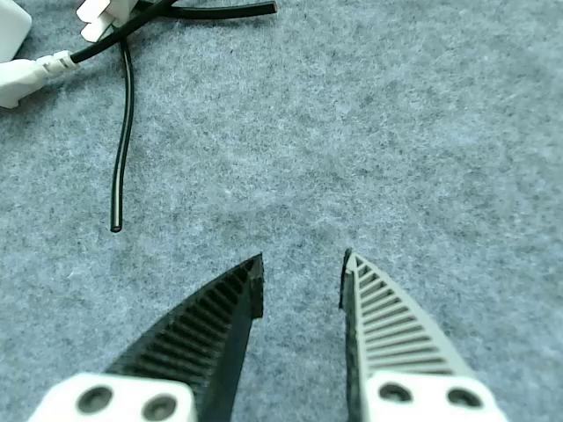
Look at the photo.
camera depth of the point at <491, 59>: 6 inches.
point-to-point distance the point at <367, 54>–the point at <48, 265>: 6 inches.
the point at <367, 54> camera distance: 6 inches.
